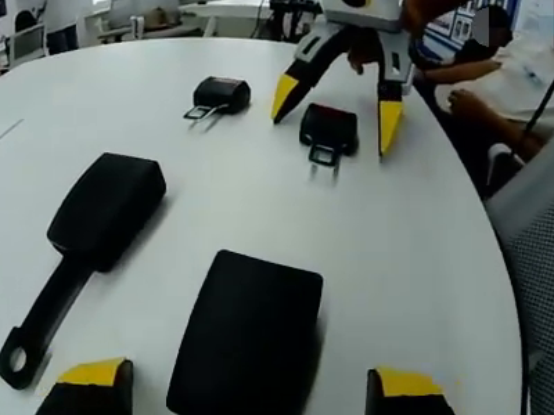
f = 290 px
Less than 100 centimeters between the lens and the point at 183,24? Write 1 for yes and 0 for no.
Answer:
0
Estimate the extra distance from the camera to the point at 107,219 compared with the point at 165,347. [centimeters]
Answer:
2.4 centimeters
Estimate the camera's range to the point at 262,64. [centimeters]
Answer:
45.0 centimeters
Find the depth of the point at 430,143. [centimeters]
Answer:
31.2 centimeters
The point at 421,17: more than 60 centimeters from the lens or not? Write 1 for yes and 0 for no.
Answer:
0
